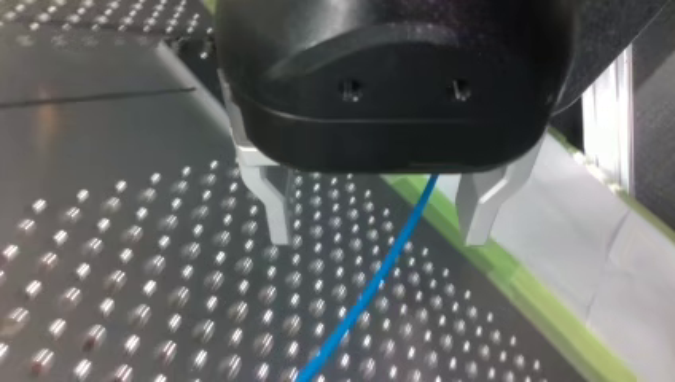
1. From this vantage point, how far off is the surface at (643, 207)? I need it in inches.
26.6
2. From this vantage point, how far off is the surface at (64, 362)? I need it in inches.
7.1
3. Measure how much further back the surface at (212, 59) is relative to the surface at (379, 300). I need it in inches.
3.5
4. From where this photo was taken, how far away is the surface at (159, 53)? I need it in inches.
13.9
5. What depth does the camera see the surface at (70, 34) at? I need it in inches.
12.6
6. What's the depth of the surface at (647, 209) in this frame? I need it in inches.
26.8
7. Could you work out the distance between the surface at (64, 362) and the surface at (159, 53)? I need it in inches.
9.6
8. Give me the direct distance from the surface at (647, 209) to the surface at (643, 207). I need it in inches.
0.4
